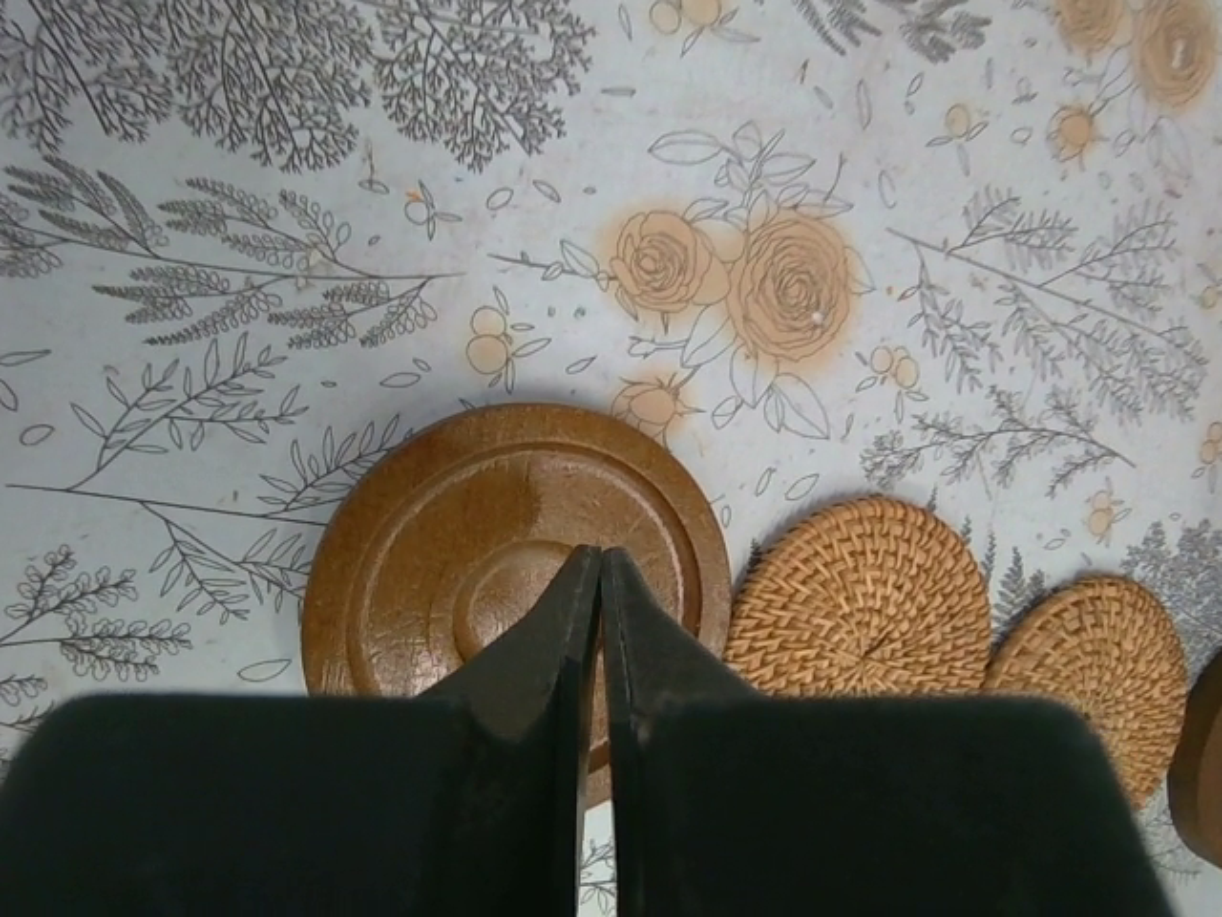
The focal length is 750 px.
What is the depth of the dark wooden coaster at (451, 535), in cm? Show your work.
Physical span ≈ 9.9 cm
Edge pixels: (314, 569), (713, 516)
Span in pixels = sqrt((713 - 314)^2 + (569 - 516)^2) = 403 px
Depth = focal length * physical span / span in pixels = 750 * 9.9 / 403 = 18.4 cm
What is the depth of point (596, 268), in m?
0.190
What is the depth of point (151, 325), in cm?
15.8
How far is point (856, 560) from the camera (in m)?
0.222
